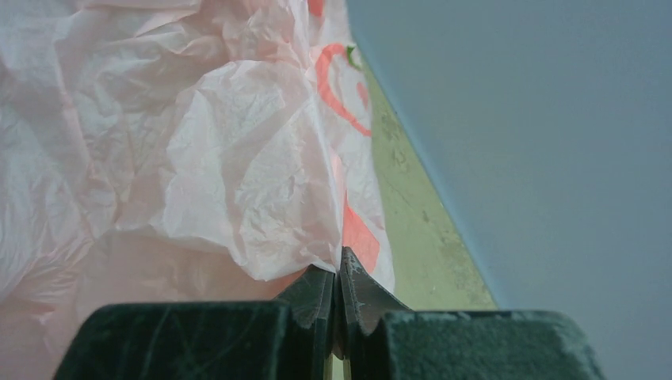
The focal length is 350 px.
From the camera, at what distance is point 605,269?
56.1 cm

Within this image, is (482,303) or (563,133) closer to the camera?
(563,133)

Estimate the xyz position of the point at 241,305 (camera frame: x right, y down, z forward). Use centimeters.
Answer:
(-1.0, 1.1, 3.3)

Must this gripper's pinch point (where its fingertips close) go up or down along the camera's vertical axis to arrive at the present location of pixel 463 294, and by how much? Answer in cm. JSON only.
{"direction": "down", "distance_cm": 15.9}

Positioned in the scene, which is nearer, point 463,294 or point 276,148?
point 276,148

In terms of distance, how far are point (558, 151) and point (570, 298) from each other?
26.6 centimetres

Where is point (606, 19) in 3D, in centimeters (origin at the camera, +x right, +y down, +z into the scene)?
(37.9, -25.2, 48.7)

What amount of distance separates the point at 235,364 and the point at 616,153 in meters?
0.65

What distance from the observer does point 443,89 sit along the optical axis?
2.235ft

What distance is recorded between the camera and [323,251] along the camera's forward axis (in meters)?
0.13

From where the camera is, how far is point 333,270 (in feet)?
0.36

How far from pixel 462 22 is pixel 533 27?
0.12m

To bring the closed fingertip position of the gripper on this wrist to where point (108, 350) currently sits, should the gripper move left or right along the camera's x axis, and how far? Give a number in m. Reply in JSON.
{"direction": "left", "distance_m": 0.019}

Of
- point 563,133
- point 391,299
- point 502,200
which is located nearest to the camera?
point 391,299

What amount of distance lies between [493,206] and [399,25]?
41.6 cm

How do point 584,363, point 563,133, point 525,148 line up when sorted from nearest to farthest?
point 584,363, point 563,133, point 525,148

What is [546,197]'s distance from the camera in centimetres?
59.7

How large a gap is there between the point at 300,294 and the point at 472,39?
661 mm

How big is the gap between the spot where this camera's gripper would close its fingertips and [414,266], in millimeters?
465

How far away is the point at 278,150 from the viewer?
0.16 metres

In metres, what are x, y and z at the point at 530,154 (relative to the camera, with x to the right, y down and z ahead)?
(0.329, -0.070, 0.598)

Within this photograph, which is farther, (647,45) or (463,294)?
(463,294)

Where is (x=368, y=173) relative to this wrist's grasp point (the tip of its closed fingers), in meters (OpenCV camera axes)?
(0.016, -0.037, 0.037)

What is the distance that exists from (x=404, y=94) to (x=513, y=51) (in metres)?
0.23

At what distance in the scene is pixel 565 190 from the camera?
57.4cm

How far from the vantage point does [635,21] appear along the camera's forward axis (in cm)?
46.7

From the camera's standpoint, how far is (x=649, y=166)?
49.2 cm
